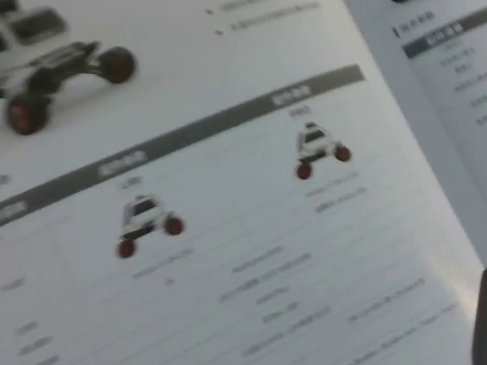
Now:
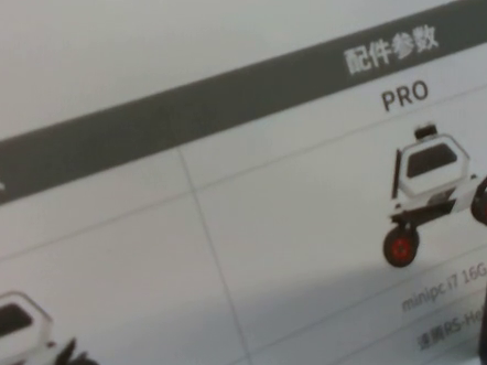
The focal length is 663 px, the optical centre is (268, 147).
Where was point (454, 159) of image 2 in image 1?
[324, 135]
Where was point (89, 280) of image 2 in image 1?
[188, 189]
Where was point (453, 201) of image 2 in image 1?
[326, 152]
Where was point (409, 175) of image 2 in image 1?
[306, 142]
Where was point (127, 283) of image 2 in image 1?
[202, 190]
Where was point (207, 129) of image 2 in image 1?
[226, 132]
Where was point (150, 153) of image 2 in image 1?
[205, 142]
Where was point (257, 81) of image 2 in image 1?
[242, 113]
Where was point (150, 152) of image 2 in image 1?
[205, 142]
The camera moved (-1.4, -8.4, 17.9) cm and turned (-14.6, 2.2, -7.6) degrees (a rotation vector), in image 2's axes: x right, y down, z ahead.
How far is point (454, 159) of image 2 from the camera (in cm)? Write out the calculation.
Same point in image 1: (324, 135)
Lens distortion: small
Without the rotation = (324, 135) rotated by (14.6, -2.2, 7.6) degrees = (313, -32)
Disparity in y = -32 - 159 = -191 px
Pixels from centre = -32 - 147 = -179 px
Depth = (focal length * move down - pixels from centre * move ahead) / disparity = (663 * (-8.4) - (-179) * 17.9) / (-191) = (-5569.2 - (-3204.1)) / (-191) = -2365.1 / (-191) = 12.4 cm
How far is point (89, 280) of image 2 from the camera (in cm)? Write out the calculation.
Same point in image 1: (188, 189)
Lens distortion: small
Without the rotation = (188, 189) rotated by (14.6, -2.2, 7.6) degrees = (167, 6)
Disparity in y = 6 - 280 = -274 px
Pixels from centre = 6 - 147 = -141 px
Depth = (focal length * move down - pixels from centre * move ahead) / disparity = (663 * (-8.4) - (-141) * 17.9) / (-274) = (-5569.2 - (-2523.9)) / (-274) = -3045.3 / (-274) = 11.1 cm
